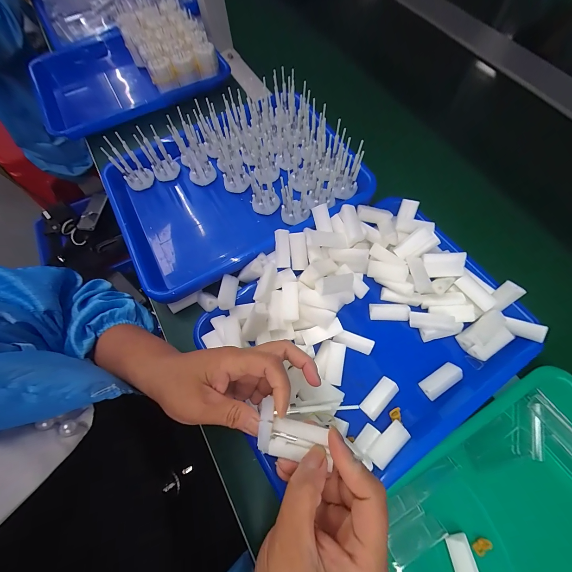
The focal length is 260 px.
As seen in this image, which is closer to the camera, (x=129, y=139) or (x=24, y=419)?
(x=24, y=419)

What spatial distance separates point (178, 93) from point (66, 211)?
565mm

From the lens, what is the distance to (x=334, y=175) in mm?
351

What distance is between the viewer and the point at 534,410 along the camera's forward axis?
0.269 metres

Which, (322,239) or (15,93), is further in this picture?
(15,93)

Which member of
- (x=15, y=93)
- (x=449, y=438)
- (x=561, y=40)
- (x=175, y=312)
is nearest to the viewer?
(x=449, y=438)

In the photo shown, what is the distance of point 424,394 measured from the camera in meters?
0.297

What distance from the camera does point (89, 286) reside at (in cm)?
31.6

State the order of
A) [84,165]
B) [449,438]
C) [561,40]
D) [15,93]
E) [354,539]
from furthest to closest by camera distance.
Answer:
[561,40] → [84,165] → [15,93] → [449,438] → [354,539]

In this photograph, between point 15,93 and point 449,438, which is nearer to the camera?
point 449,438

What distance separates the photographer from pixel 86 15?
0.528 meters

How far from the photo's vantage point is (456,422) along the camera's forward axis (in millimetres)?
261

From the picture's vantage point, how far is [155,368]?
8.81 inches

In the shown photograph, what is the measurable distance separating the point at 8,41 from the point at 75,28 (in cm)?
15.5

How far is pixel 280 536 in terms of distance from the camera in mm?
146

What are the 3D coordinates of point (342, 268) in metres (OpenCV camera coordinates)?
(0.070, -0.022, 0.320)

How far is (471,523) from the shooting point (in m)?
0.254

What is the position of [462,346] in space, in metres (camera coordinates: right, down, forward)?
(0.205, 0.070, 0.303)

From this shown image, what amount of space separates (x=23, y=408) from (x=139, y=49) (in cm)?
58.5

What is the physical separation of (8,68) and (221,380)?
839 millimetres

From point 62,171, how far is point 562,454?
127.8 cm

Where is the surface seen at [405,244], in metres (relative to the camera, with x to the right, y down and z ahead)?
(0.145, -0.050, 0.316)

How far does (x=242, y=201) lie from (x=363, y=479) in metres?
0.348
